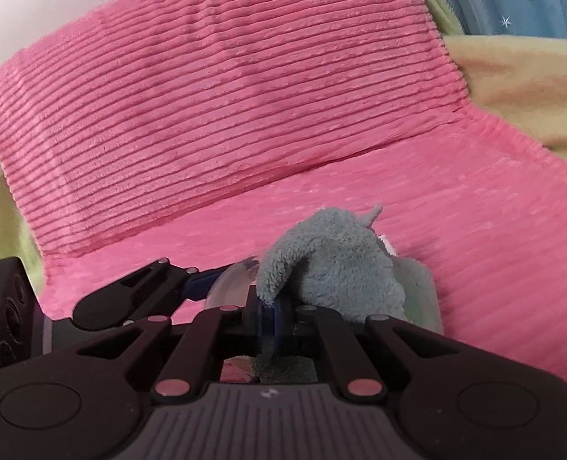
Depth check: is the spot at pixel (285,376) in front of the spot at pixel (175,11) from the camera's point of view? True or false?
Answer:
True
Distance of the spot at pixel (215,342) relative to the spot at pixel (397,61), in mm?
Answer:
502mm
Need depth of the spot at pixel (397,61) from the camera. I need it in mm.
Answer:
439mm
